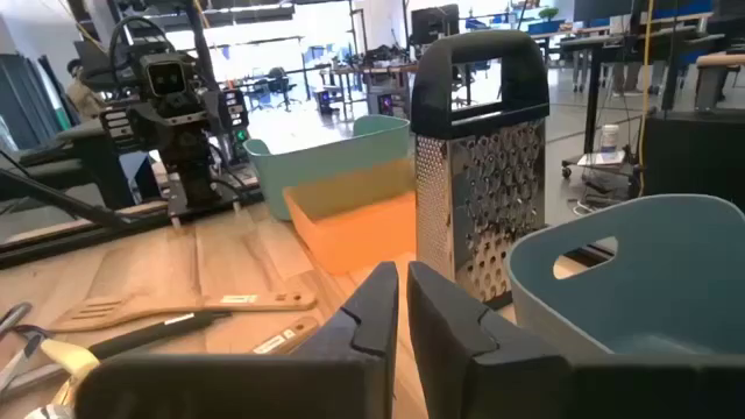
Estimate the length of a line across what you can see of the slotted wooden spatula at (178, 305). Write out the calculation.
Actual span ≈ 29.4 cm
Opposite edges: (61, 317), (307, 293)
Apparent span = √((307 - 61)² + (317 - 293)²) = 247 px
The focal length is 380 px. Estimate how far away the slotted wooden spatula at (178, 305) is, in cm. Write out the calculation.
Depth = focal length × actual span / apparent span = 380 × 29.4 / 247 = 45.2 cm
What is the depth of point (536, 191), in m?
0.347
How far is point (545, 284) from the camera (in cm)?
25.6
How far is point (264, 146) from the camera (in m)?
0.705
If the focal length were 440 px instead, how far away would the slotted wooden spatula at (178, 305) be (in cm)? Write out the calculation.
Depth = focal length × actual span / apparent span = 440 × 29.4 / 247 = 52.4 cm
